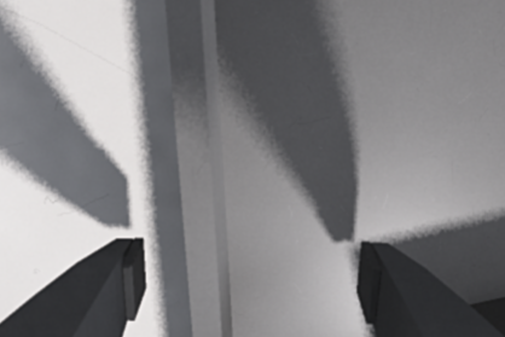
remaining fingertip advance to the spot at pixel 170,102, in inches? about 0.6 in
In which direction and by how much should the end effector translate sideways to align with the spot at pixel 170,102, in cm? left: 2.1 cm
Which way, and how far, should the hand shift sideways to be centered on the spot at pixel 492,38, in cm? right: 5.9 cm
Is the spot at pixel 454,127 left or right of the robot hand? right
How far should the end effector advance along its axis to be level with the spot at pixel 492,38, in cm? about 1.3 cm
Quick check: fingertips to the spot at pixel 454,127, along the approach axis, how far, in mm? about 13 mm
